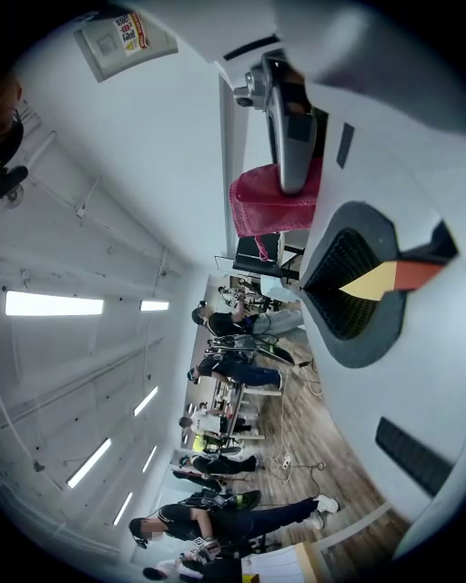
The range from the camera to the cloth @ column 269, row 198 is 0.13 meters.
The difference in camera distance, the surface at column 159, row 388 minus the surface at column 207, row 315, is 2.56 meters.
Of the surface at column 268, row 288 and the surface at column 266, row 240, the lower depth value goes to the surface at column 266, row 240.
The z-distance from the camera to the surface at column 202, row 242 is 2.65 meters.
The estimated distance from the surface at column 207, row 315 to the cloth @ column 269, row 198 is 1.51 meters.
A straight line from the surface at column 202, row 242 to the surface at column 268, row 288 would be 1.67 meters long.
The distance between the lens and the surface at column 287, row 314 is 1.41 meters.
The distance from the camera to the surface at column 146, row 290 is 3.03 meters.
